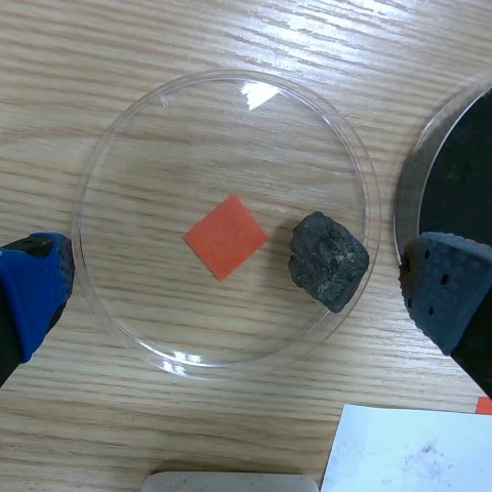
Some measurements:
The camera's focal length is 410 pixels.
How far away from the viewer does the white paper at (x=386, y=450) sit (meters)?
0.160 m
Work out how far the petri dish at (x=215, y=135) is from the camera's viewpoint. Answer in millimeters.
123 mm
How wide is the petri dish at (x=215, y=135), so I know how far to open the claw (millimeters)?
101 mm
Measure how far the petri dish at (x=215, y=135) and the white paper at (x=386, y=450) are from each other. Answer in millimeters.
140 mm
